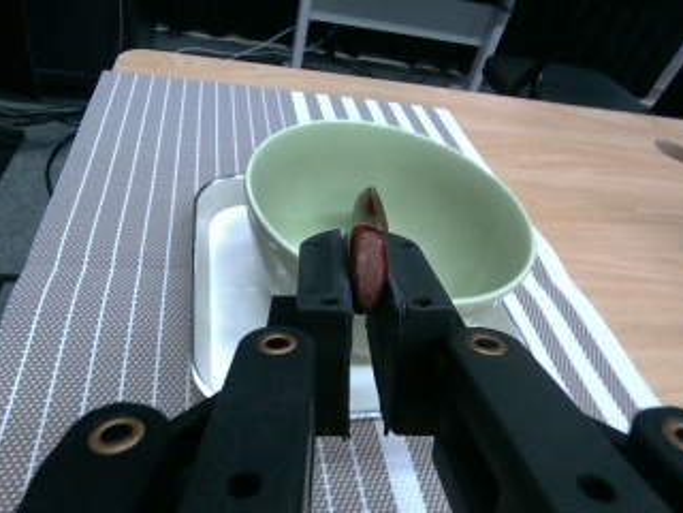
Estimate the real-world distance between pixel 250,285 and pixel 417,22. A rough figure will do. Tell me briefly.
71 inches
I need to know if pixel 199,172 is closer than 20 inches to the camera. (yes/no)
yes
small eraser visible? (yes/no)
no
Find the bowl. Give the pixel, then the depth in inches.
455,201, 9 inches
